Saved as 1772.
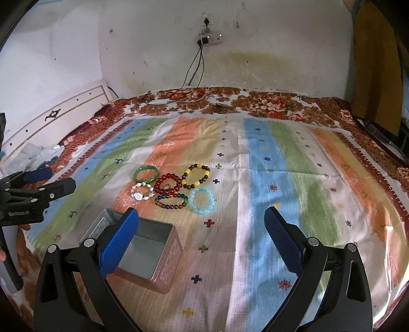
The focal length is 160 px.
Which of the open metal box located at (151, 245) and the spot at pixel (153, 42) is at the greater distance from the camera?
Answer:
the spot at pixel (153, 42)
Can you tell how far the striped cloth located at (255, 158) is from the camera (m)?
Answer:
0.435 m
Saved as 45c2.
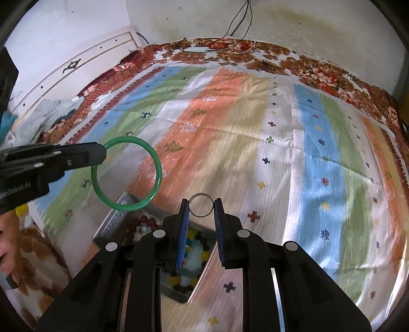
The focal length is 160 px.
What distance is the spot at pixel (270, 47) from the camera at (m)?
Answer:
0.642 m
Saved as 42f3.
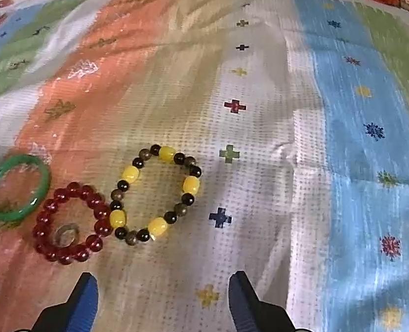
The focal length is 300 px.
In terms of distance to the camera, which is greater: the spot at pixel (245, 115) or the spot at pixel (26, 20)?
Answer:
the spot at pixel (26, 20)
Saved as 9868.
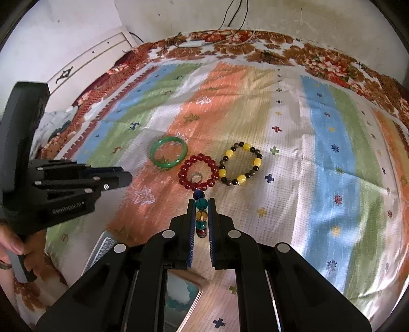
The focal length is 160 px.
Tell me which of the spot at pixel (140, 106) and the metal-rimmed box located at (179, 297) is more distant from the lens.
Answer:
the spot at pixel (140, 106)
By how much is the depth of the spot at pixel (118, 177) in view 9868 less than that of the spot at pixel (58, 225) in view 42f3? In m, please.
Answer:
0.074 m
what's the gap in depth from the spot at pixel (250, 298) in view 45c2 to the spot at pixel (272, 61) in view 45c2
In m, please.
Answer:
0.566 m
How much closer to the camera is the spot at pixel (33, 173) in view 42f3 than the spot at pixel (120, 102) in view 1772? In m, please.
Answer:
0.773 m
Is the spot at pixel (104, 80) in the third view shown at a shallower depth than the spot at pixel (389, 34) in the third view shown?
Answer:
yes
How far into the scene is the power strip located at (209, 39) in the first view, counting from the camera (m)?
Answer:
0.766 m
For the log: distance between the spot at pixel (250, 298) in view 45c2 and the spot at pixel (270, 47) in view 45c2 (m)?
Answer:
1.017 m
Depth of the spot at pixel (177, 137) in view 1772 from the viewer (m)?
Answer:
0.589 m
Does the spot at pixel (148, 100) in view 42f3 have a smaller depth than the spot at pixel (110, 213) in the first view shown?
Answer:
no
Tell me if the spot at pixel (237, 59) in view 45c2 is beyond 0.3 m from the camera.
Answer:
yes
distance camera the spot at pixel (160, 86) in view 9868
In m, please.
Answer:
0.468 m
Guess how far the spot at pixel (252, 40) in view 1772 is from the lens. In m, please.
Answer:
0.747 m
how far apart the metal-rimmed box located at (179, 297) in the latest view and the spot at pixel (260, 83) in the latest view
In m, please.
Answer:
0.527 m
